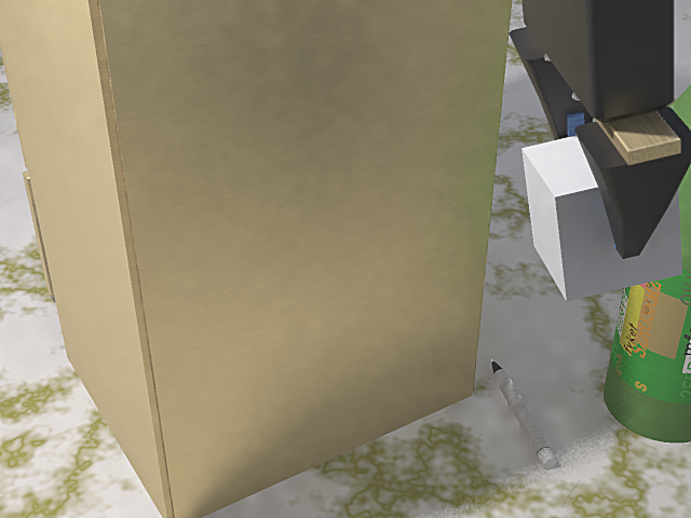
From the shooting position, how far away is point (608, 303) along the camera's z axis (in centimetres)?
90.1

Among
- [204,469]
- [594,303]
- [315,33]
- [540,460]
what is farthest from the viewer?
[594,303]

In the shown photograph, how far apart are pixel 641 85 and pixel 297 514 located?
1.501 ft

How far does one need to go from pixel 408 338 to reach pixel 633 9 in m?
0.429

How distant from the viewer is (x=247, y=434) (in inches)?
27.38

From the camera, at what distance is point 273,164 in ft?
1.934

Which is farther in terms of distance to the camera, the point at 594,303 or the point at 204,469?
the point at 594,303

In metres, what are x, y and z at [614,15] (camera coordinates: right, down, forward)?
(0.084, -0.076, 0.328)

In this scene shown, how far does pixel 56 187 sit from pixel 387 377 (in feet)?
0.853

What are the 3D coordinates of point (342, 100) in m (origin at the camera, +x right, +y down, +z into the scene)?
(-0.002, -0.089, 0.592)

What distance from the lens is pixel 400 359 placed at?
740mm

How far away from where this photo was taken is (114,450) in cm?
76.4

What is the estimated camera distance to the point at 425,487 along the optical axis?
736 mm

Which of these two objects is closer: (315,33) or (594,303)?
(315,33)

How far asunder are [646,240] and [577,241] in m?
0.028

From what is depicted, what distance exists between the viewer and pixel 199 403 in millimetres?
656

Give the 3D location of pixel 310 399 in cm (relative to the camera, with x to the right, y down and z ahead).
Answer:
(-2.4, 9.5, 71.1)

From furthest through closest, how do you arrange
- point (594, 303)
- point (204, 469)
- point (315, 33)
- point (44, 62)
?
point (594, 303), point (204, 469), point (44, 62), point (315, 33)

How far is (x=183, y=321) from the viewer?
2.014ft

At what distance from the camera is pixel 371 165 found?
2.067 feet

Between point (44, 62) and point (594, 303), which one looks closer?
point (44, 62)

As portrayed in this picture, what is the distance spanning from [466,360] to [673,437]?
0.522 feet

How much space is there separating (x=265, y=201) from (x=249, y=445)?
0.619ft
